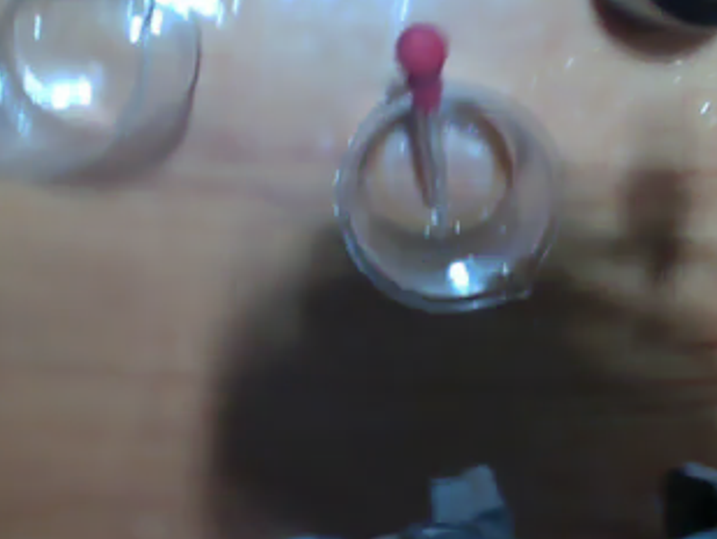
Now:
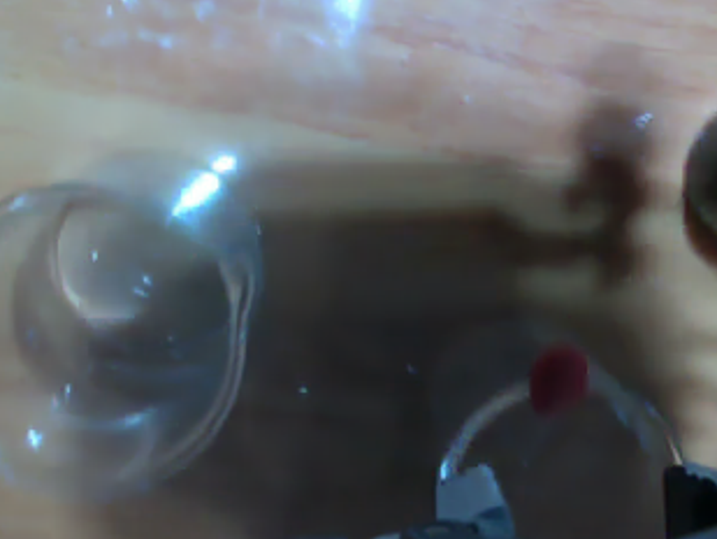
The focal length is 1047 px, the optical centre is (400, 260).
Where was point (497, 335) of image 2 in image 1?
hidden
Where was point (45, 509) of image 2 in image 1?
[13, 278]
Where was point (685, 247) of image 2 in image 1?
[592, 25]
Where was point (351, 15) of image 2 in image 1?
out of view
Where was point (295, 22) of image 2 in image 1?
out of view
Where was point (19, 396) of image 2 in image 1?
out of view
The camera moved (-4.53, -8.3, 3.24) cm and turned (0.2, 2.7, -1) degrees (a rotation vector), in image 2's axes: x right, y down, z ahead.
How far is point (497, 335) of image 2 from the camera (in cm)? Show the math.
Match in image 1: hidden, so can't triangulate
Depth by eye ~ 37.7 cm
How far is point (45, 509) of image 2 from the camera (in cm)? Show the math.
Match in image 1: (13, 278)
Lens distortion: small
With the camera's turn undone = (13, 278) rotated by (-0.2, -2.7, 1) degrees = (-44, 275)
Parallax in y = 275 - 509 = -234 px
Pixels from centre = 275 - 260 = 15 px
Depth = (focal length * move down - pixels from centre * move ahead) / parallax = (1047 * (-8.3) - 15 * 3.24) / (-234) = (-8690.1 - 48.6) / (-234) = -8738.7 / (-234) = 37.3 cm
